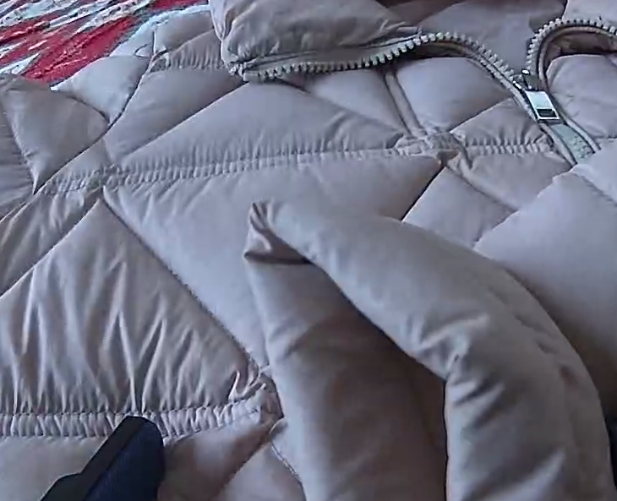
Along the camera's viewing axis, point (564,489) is 6.2 cm out.
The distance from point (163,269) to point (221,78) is 10.6 cm.
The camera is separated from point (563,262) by 10.6 cm.
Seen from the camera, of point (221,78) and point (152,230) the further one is point (221,78).
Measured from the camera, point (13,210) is 15.8 cm away.
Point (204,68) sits 21.4 cm from the camera.
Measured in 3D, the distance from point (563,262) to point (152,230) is 10.7 cm.
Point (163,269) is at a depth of 13.1 cm.
